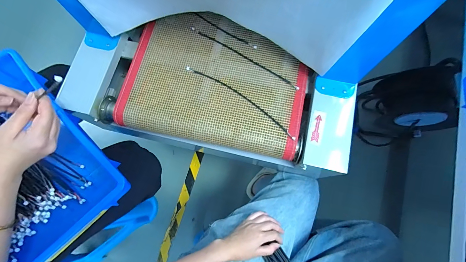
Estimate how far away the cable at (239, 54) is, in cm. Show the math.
Edges: (191, 27), (299, 88)
Physical size ≈ 28.0 cm
Size in the image = √((299 - 191)² + (88 - 27)²) = 124 px
Focal length ≈ 230 px
Depth = focal length × physical size / size in the image = 230 × 28.0 / 124 = 51.9 cm
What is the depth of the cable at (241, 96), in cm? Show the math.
Edges: (186, 66), (295, 137)
Physical size ≈ 27.5 cm
Size in the image = √((295 - 186)² + (137 - 66)²) = 130 px
Depth = focal length × physical size / size in the image = 230 × 27.5 / 130 = 48.7 cm
